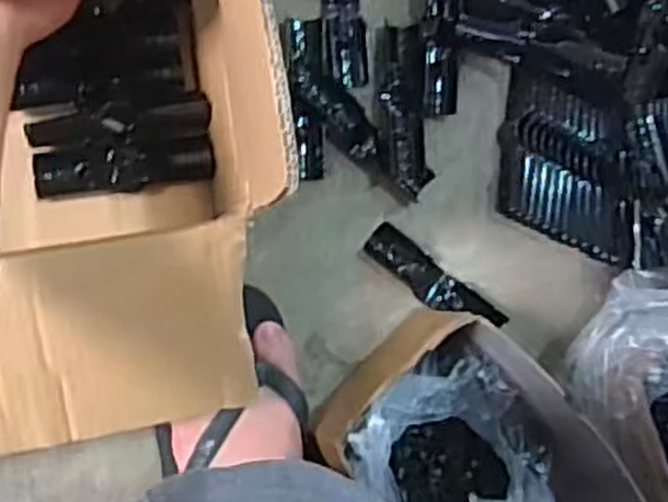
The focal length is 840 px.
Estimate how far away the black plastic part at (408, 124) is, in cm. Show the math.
Edges: (395, 26), (410, 202)
Real span ≈ 14.2 cm
Apparent span = √((410 - 395)² + (202 - 26)²) = 177 px
Depth = focal length · real span / apparent span = 840 · 14.2 / 177 = 67.4 cm
